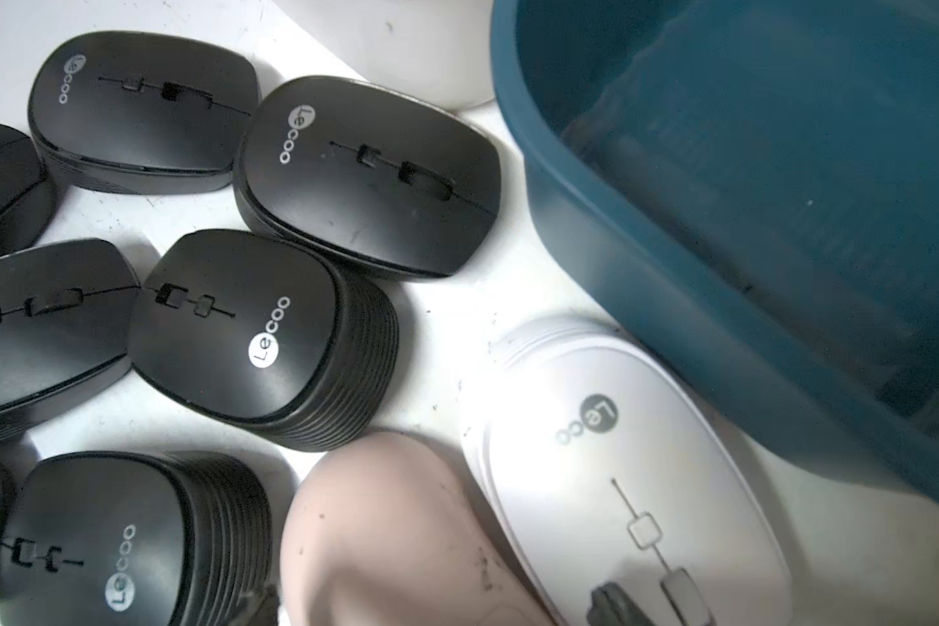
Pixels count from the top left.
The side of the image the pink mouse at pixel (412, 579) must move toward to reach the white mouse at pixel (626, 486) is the right.
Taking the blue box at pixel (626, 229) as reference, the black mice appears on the left side in the photo.
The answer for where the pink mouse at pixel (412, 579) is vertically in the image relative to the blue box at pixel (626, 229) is down.
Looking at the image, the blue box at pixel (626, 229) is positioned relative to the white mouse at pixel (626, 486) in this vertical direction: up.
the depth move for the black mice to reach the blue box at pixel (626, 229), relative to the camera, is closer
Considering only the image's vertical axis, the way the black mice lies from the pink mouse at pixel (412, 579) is up.
